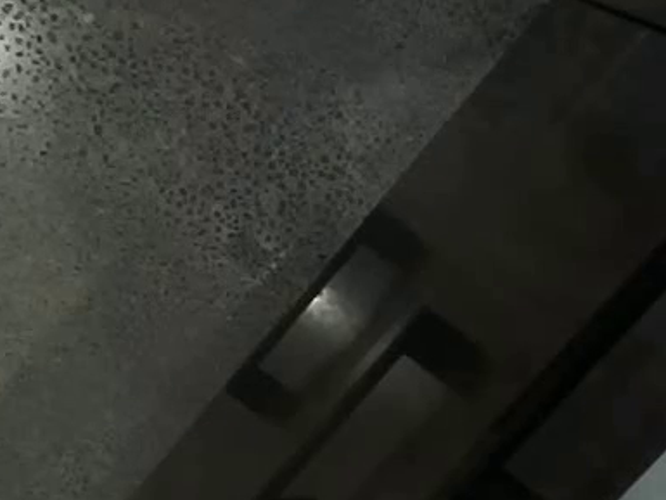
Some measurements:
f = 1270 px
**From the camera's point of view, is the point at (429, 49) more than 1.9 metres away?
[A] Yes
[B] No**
B

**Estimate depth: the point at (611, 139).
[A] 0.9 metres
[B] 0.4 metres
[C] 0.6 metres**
A

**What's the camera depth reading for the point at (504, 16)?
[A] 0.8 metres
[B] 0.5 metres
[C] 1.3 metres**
C

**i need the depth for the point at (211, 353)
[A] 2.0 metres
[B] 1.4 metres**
B

